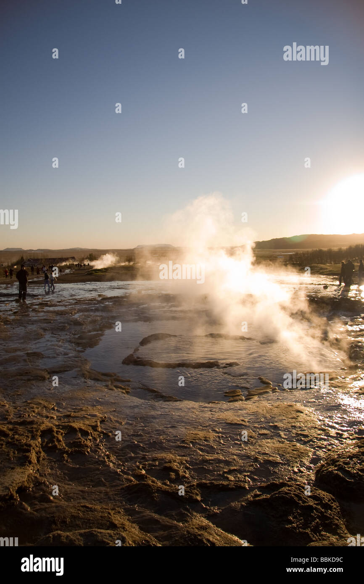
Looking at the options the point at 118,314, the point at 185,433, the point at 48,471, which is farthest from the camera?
the point at 118,314

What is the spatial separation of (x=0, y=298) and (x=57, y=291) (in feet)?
13.6

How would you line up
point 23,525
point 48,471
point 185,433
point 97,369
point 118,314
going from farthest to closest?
point 118,314 → point 97,369 → point 185,433 → point 48,471 → point 23,525

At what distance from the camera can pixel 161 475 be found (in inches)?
143

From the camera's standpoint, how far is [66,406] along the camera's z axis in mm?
5453

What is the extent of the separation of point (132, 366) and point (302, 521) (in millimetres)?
5161

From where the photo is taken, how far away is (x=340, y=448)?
161 inches

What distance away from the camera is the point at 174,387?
6422 mm

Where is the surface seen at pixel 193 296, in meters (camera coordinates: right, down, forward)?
(0.60, 0.24, 18.22)

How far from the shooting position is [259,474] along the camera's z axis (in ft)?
11.9

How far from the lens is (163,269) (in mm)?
38938

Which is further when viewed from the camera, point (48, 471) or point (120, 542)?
point (48, 471)

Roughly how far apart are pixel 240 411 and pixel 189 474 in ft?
6.16

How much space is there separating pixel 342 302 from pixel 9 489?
14594 millimetres

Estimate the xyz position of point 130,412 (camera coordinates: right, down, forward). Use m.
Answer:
(-0.81, 1.90, 5.28)

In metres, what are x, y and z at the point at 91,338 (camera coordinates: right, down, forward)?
(-2.75, 1.40, 10.20)

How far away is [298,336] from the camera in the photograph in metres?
10.0

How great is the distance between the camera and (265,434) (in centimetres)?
452

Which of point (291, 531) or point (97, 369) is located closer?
point (291, 531)

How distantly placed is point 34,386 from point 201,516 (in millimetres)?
4464

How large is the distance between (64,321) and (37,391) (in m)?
6.66

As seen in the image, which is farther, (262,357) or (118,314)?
(118,314)

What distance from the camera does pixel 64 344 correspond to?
943 centimetres
